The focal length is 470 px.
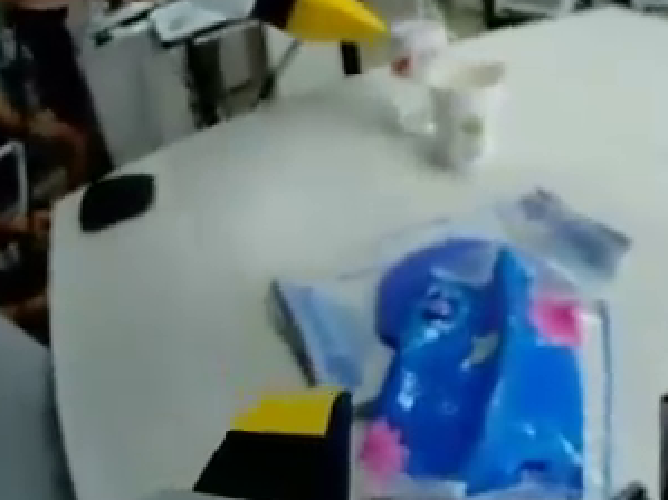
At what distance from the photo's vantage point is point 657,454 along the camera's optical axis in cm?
17.8

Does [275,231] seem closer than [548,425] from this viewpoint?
No

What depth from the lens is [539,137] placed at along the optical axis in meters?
0.434

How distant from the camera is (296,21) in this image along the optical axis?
0.207 m

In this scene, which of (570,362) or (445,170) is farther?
(445,170)

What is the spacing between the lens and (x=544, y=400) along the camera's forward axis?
18.5 cm

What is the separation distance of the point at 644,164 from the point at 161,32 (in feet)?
1.942

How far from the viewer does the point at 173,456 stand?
0.251 meters

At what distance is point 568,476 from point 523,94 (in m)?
0.485

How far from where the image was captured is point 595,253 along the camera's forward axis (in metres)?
0.273

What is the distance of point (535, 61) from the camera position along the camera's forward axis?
610mm

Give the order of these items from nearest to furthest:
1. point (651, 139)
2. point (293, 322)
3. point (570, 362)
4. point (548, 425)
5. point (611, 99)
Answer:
1. point (548, 425)
2. point (570, 362)
3. point (293, 322)
4. point (651, 139)
5. point (611, 99)

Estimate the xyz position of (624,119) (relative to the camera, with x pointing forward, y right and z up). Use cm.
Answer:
(43.3, 31.2, 14.2)

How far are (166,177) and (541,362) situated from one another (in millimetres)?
454

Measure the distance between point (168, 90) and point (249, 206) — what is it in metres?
1.491

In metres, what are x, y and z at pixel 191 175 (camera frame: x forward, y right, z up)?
(0.514, -0.164, 0.076)

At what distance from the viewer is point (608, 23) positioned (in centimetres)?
75.2

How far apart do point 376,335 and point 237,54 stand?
217.1cm

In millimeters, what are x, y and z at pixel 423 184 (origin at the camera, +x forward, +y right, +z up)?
(409, 78, 58)

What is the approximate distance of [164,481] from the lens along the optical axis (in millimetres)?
239

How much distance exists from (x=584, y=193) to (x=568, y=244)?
87mm

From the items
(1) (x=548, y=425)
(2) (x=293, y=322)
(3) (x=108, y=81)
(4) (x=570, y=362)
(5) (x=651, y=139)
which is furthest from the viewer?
(3) (x=108, y=81)

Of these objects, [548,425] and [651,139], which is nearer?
[548,425]
